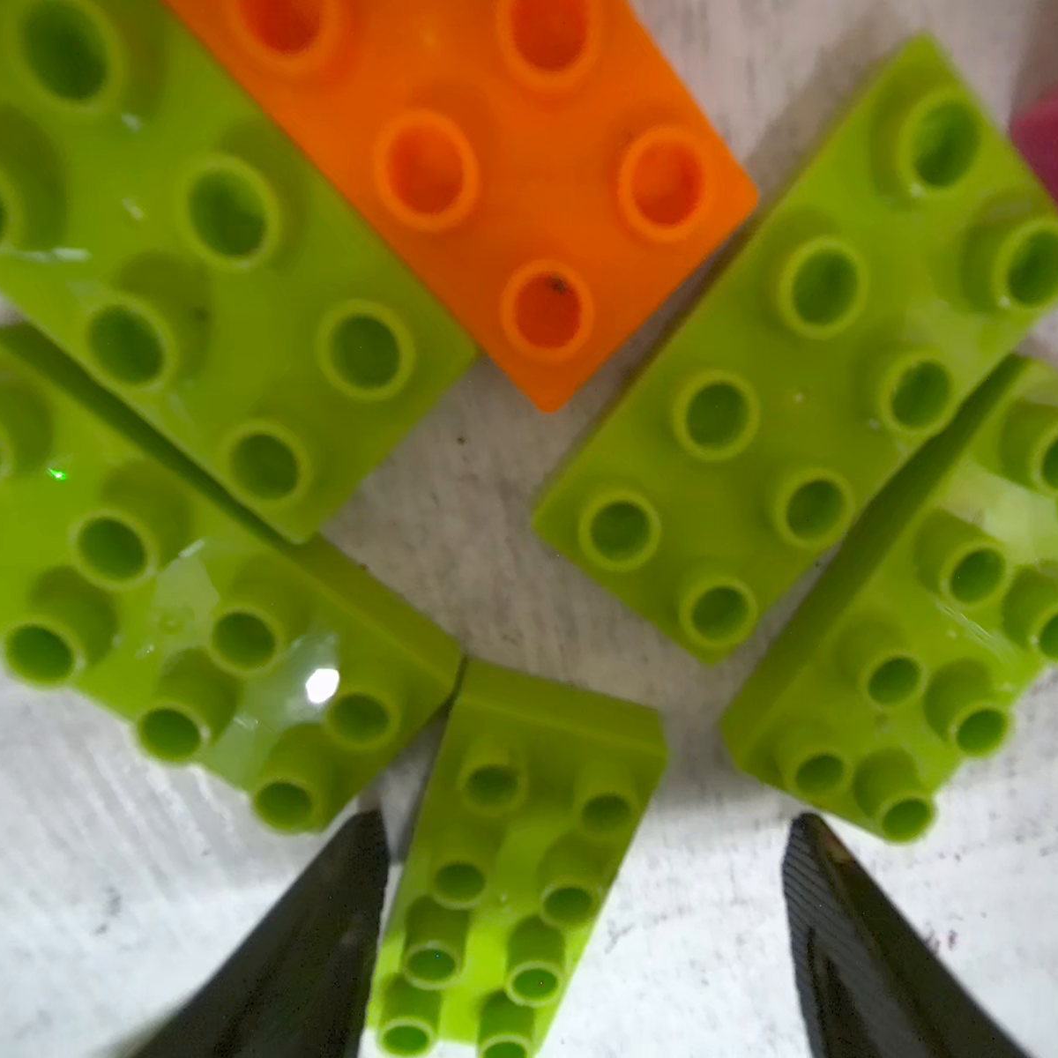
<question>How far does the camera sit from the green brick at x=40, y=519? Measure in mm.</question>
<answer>I'd say 70 millimeters.</answer>
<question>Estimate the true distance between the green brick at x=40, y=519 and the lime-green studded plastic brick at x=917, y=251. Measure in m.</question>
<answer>0.105 meters or so.</answer>
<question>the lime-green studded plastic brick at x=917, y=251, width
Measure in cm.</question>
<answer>Looks like 3.0 centimeters.</answer>
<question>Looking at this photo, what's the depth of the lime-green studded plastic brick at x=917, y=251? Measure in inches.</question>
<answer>Roughly 2.6 inches.</answer>
